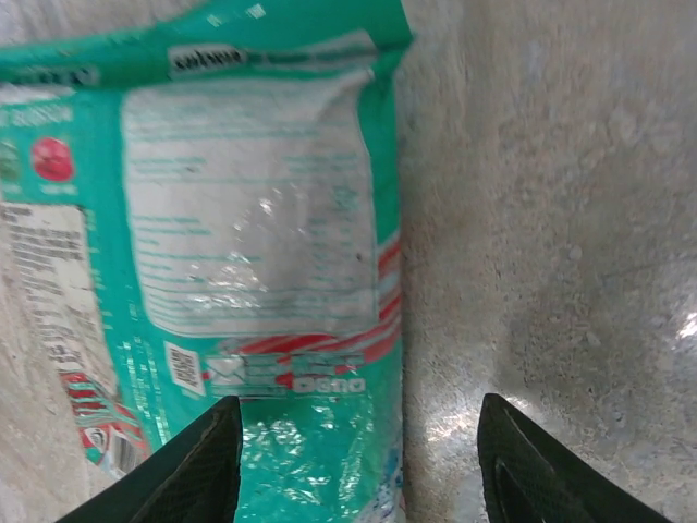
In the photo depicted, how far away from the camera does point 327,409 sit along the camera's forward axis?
3.89 inches

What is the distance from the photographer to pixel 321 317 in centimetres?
9.2

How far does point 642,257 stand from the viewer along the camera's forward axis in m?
0.084

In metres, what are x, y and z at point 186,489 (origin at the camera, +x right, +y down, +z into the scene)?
(-0.026, 0.035, 0.065)

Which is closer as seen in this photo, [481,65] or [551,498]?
[551,498]

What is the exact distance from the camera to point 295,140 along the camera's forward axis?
0.265 feet

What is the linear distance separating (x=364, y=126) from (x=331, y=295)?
0.035m

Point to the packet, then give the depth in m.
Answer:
(251, 240), 0.089 m

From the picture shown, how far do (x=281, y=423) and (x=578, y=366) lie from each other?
6.9cm

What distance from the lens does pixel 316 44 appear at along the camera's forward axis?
0.267 ft

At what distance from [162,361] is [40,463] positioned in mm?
182

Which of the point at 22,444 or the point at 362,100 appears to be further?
the point at 22,444

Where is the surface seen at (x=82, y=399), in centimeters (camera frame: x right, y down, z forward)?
(-9.3, 4.7, 14.5)

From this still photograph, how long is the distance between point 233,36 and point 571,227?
0.261ft

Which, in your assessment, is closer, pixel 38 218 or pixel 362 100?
pixel 362 100

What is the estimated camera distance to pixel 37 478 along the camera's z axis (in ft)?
0.746

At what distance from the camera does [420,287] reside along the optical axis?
105mm

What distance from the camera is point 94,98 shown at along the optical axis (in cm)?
9.8
